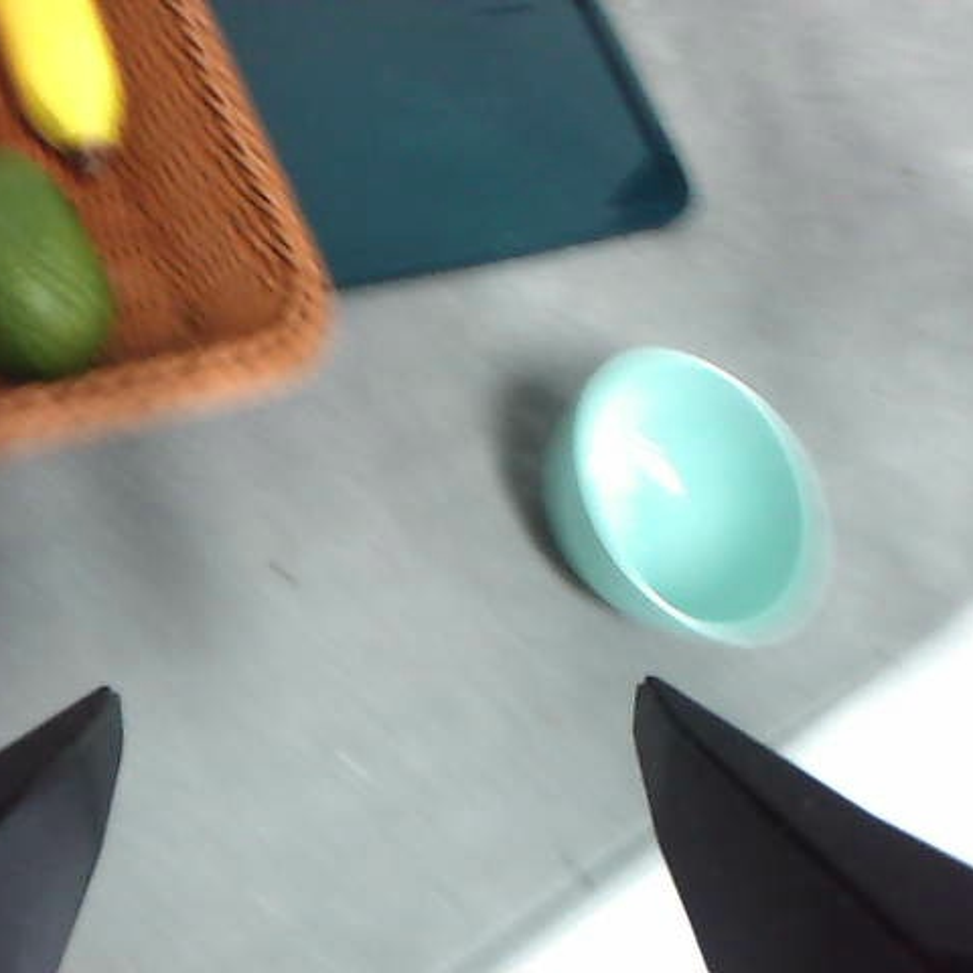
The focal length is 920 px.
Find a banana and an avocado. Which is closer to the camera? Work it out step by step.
Banana: pixel (59, 67), depth ≈ 32.7 cm
Avocado: pixel (13, 260), depth ≈ 27.7 cm
Depths: 27.7 < 32.7
Closer: avocado
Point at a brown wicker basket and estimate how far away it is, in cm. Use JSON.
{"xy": [266, 244], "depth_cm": 32.8}
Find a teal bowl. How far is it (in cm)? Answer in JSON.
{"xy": [688, 493], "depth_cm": 43.8}
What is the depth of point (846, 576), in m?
0.48
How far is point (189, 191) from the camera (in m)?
0.35
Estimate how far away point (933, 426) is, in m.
0.55
